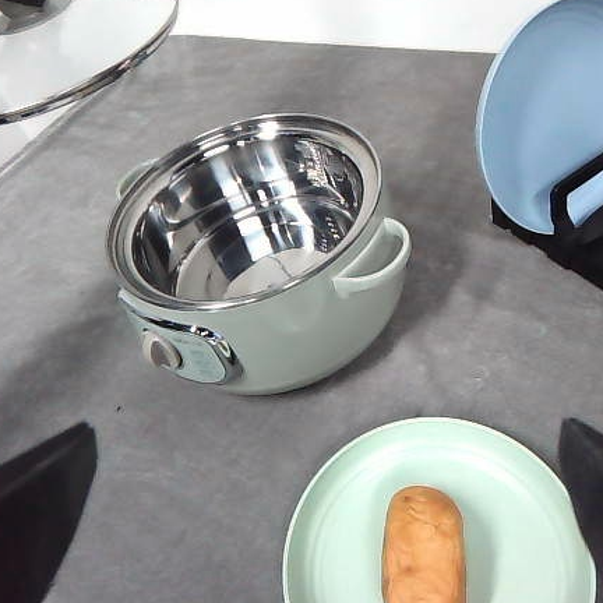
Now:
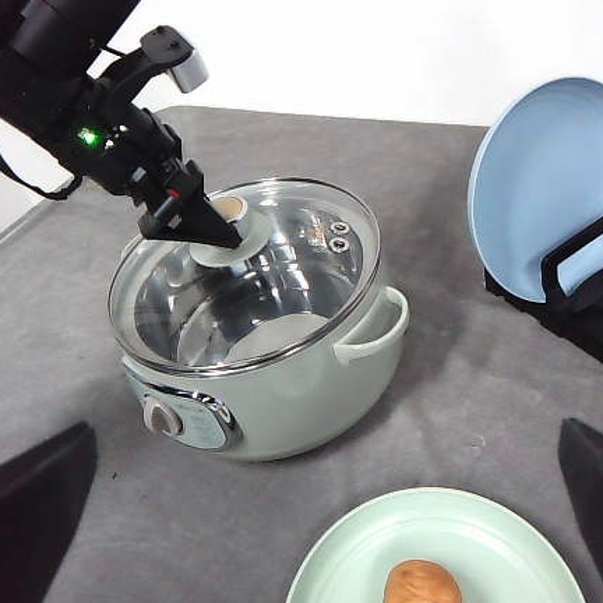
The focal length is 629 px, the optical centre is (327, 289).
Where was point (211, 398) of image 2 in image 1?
[210, 332]
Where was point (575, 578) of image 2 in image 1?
[573, 503]
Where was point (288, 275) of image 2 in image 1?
[287, 210]
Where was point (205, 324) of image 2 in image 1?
[204, 259]
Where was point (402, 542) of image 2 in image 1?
[403, 471]
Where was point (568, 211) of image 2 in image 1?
[580, 139]
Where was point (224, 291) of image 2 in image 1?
[222, 226]
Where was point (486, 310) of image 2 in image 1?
[492, 243]
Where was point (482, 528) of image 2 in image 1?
[483, 457]
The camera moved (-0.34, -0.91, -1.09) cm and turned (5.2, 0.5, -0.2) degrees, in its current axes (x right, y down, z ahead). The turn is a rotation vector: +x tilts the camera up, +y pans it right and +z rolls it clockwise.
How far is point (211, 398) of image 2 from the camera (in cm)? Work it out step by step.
Same point in image 1: (210, 332)
Lens distortion: small
With the camera's turn undone = (210, 332) rotated by (-5.2, -0.5, 0.2) degrees = (203, 390)
Shift in x = 203 - 211 = -8 px, too small to triangulate
Depth ≈ 47.0 cm
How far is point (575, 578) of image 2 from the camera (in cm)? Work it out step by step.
Same point in image 1: (573, 503)
Lens distortion: small
With the camera's turn undone = (573, 503) rotated by (-5.2, -0.5, 0.2) degrees = (575, 569)
Shift in y = 569 - 578 = -9 px, too small to triangulate
Depth ≈ 42.2 cm
